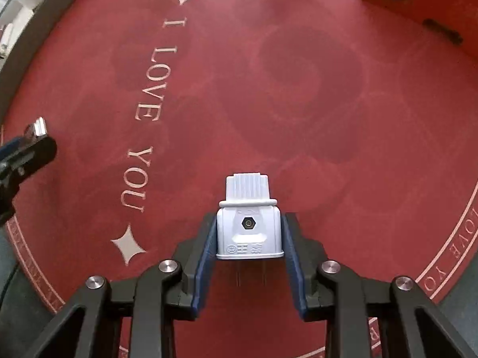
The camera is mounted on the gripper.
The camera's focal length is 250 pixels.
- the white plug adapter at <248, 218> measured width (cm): 3
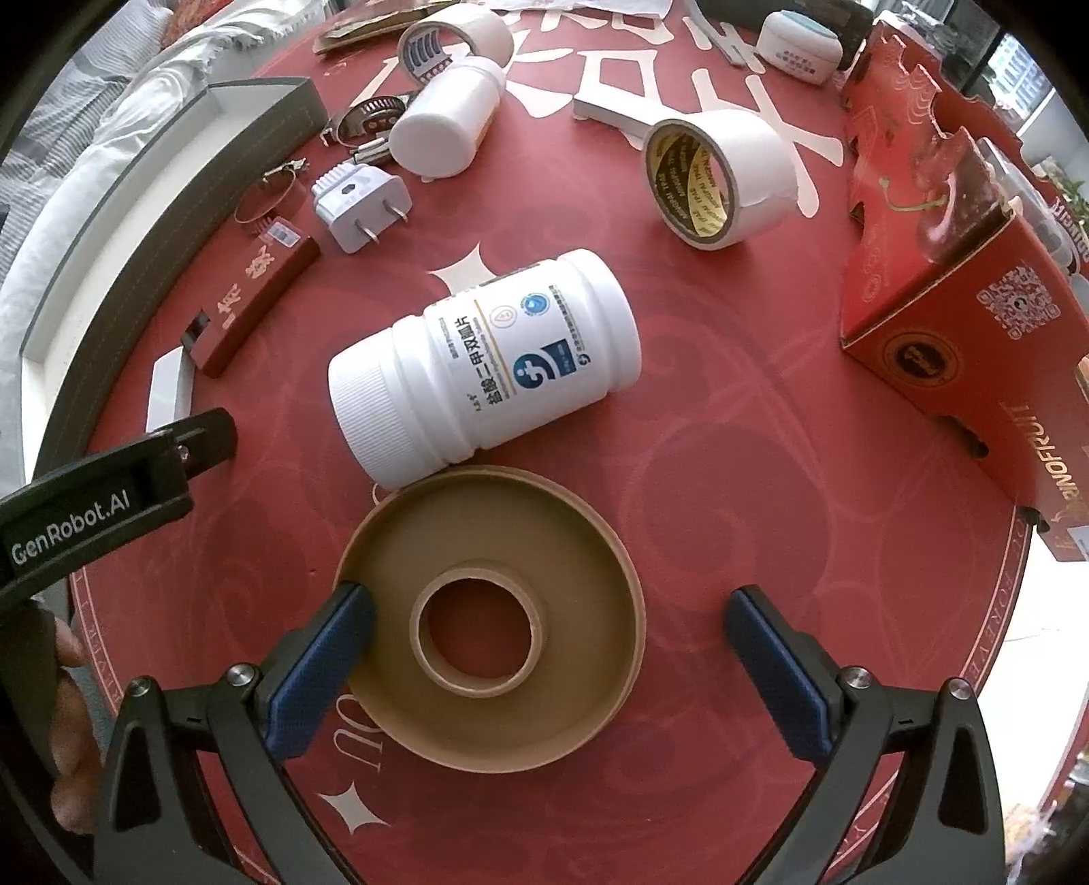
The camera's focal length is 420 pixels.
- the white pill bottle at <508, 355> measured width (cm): 4
